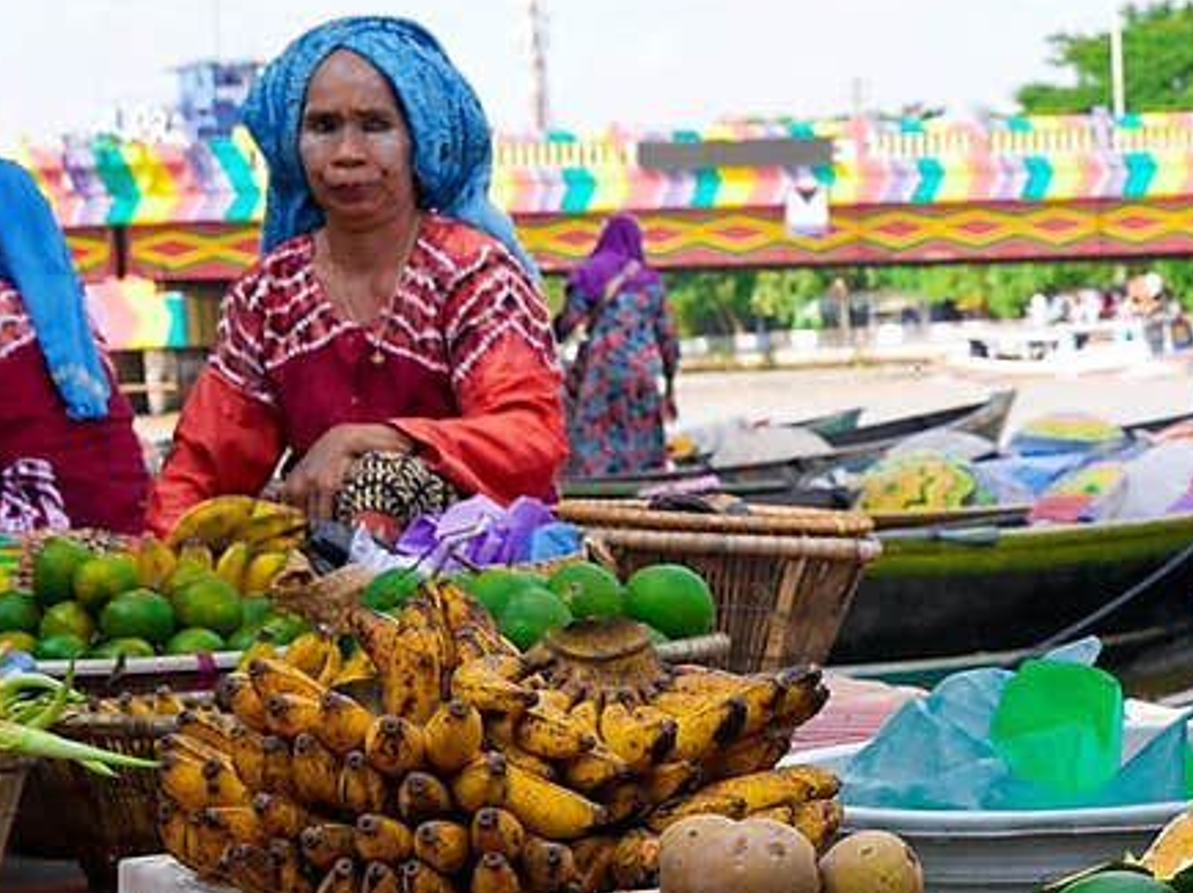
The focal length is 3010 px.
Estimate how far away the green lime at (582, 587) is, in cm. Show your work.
Endpoints: (552, 587), (622, 587)
Real size ≈ 8.3 cm
Size in pixels = 622 - 552 = 70 px
Distance = focal length * real size / size in pixels = 3010 * 8.3 / 70 = 356.9 cm
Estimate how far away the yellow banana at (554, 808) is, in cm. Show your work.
Endpoints: (504, 775), (603, 820)
Real size ≈ 8.7 cm
Size in pixels = sqrt((603 - 504)^2 + (820 - 775)^2) = 109 px
Distance = focal length * real size / size in pixels = 3010 * 8.7 / 109 = 240.2 cm
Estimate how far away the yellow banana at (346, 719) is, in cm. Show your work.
Endpoints: (336, 691), (336, 754)
Real size ≈ 5.2 cm
Size in pixels = 754 - 691 = 63 px
Distance = focal length * real size / size in pixels = 3010 * 5.2 / 63 = 248.4 cm
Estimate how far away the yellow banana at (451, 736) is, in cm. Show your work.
Endpoints: (452, 700), (451, 773)
Real size ≈ 5.9 cm
Size in pixels = sqrt((452 - 451)^2 + (773 - 700)^2) = 73 px
Distance = focal length * real size / size in pixels = 3010 * 5.9 / 73 = 243.3 cm
